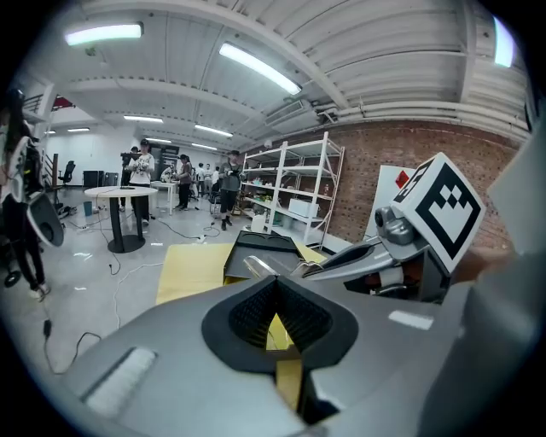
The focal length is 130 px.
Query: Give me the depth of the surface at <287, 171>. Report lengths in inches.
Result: 172.5in
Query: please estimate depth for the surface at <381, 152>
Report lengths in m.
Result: 2.741m
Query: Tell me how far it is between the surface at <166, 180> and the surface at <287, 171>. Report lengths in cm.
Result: 489.7cm
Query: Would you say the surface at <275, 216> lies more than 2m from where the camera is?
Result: yes
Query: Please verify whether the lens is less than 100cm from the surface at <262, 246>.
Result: yes
